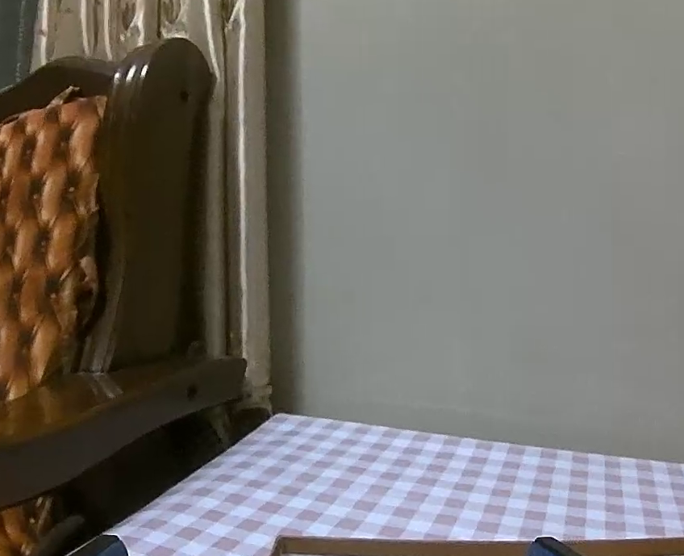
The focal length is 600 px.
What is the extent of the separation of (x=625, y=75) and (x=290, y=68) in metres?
0.358

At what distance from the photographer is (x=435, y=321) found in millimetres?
611

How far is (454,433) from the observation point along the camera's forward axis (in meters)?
0.607

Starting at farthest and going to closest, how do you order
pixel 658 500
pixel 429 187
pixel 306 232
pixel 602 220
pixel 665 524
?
pixel 306 232
pixel 429 187
pixel 602 220
pixel 658 500
pixel 665 524

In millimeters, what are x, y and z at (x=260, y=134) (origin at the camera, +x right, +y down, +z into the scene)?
(-86, -156, 631)

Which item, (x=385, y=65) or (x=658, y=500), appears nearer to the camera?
(x=658, y=500)

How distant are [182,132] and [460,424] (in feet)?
1.367

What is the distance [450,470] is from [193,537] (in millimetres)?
221

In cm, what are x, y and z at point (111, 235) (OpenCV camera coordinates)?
(-21.3, -4.6, 53.6)

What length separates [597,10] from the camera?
0.524 metres

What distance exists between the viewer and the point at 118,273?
1.733 ft

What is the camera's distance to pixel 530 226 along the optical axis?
56.7 centimetres

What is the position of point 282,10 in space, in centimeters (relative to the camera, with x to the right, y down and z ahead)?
(-6.6, -31.8, 66.0)

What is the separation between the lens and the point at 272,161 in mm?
675

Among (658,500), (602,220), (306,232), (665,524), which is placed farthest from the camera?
(306,232)

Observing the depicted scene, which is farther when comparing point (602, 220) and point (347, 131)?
point (347, 131)

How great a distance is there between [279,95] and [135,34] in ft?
0.610

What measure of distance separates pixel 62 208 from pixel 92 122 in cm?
9.2

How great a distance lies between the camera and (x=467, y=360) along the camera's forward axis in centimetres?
59.9

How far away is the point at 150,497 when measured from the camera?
492 millimetres

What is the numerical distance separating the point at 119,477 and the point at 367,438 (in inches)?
9.08

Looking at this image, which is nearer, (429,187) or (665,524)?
(665,524)

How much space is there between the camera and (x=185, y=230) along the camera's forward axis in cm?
61.3
